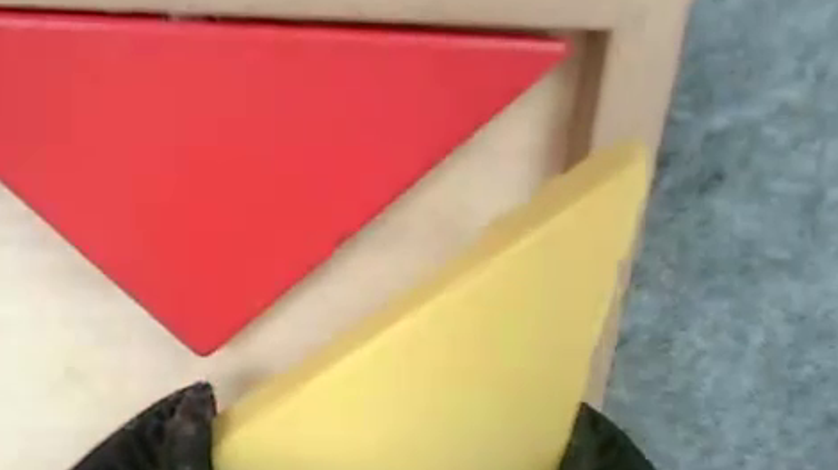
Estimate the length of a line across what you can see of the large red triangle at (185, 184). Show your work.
Physical size ≈ 4.6 cm
Edges: (178, 339), (193, 19)
Apparent size = √((193 − 178)² + (339 − 19)²) = 320 px
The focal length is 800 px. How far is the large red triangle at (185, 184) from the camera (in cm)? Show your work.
Depth = focal length × physical size ÷ apparent size = 800 × 4.6 ÷ 320 = 11.5 cm
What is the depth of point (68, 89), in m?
0.10
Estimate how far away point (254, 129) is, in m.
0.11
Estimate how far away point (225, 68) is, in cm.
10.5
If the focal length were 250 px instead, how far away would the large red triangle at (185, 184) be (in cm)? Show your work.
Depth = focal length × physical size ÷ apparent size = 250 × 4.6 ÷ 320 = 3.6 cm
